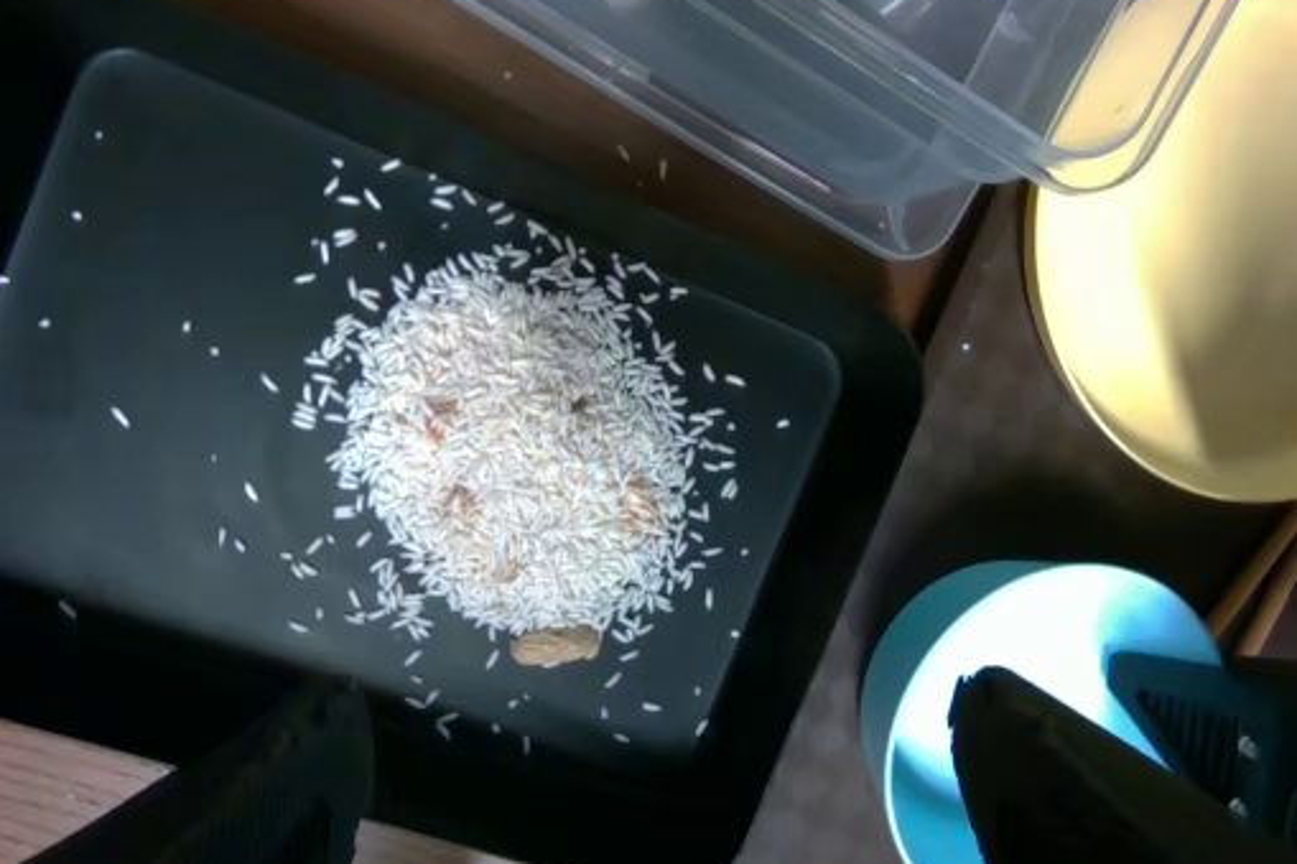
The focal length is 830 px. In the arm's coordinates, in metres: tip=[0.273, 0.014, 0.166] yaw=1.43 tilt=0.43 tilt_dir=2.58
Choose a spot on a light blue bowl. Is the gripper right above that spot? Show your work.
Light blue bowl: pixel (1038, 620)
Spot straight below the gripper: (554, 495)
Offset right in the picture ~ 0.155 m
Offset up in the picture ~ -0.041 m
Picture right, in the arm's axes = (cos(yaw), sin(yaw)) = (cos(1.43), sin(1.43)) = (0.140, 0.990)
Picture up, in the arm's axes = (-sin(yaw), cos(yaw)) = (-0.990, 0.140)
Move = offset right * picture right + offset up * picture up = 0.155 * (0.140, 0.990) + (-0.041) * (-0.990, 0.140) = (0.062, 0.148) m
Goal = tip + move = (0.273, 0.014) + (0.062, 0.148) = (0.335, 0.162) m
Distance to move = sqrt(0.062**2 + 0.148**2) = 0.160 m
Lined up (within 0.02 m)? 0.160 >= 0.02, so no
